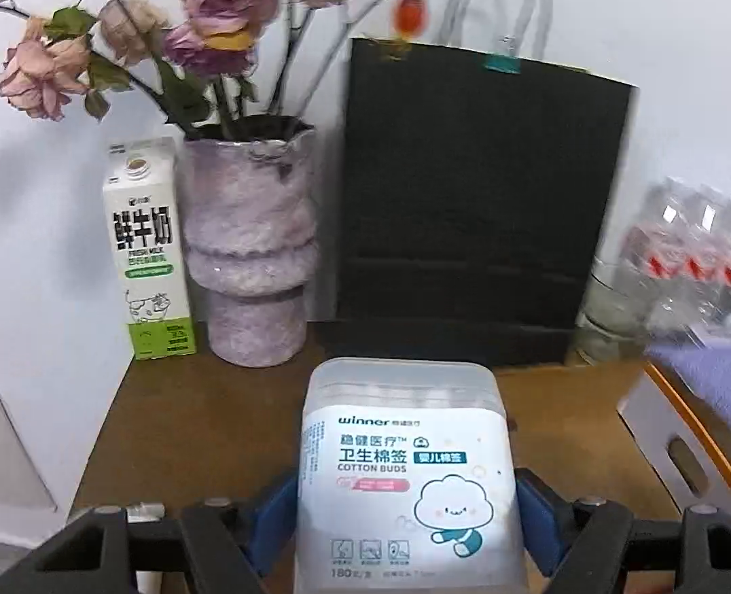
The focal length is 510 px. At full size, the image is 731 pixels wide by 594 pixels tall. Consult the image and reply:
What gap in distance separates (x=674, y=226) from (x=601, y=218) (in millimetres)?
184

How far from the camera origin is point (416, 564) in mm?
108

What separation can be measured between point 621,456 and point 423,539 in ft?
1.31

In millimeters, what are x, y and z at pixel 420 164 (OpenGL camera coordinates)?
(46, 116, -430)

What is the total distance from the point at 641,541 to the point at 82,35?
16.03 inches

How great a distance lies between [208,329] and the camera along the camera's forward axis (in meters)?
0.53

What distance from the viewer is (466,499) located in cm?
11.8

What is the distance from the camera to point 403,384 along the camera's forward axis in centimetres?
14.1

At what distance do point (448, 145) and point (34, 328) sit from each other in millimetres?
596

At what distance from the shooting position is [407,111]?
409 millimetres

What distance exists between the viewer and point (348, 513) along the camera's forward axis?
0.12 metres

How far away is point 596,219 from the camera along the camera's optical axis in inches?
17.47

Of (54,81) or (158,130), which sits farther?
(158,130)

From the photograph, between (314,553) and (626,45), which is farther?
(626,45)

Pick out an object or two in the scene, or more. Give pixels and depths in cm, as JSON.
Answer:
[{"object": "orange cardboard box", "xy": [676, 442], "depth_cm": 39.3}, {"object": "milk carton", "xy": [150, 249], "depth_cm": 46.5}]

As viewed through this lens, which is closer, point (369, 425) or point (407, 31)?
point (369, 425)

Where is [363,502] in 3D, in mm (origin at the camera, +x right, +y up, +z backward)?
(-1, -50, -116)

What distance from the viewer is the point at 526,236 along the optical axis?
1.502 ft
